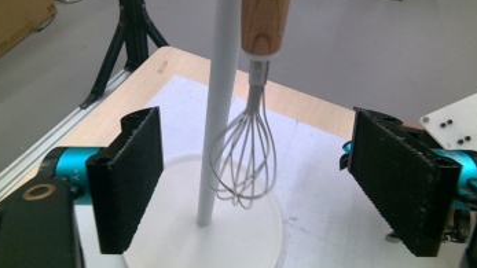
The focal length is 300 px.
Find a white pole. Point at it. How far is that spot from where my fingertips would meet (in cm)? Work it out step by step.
Where the fingertips would meet: pixel (253, 133), depth ~ 11.4 cm
White pole: pixel (227, 22), depth ~ 18.3 cm
Forward = object depth - fingertip depth = 18.3 - 11.4 = 6.9 cm
Right of the fingertips ~ -1.0 cm
Down from the fingertips ~ -6.4 cm
Straight-line distance = sqrt(forward**2 + right**2 + down**2) = sqrt(6.9**2 + (-1.0)**2 + (-6.4)**2) = 9.5 cm
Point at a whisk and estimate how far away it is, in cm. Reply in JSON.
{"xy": [245, 172], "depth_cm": 44.0}
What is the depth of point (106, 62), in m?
1.28
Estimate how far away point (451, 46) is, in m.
2.04
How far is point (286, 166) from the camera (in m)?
0.47
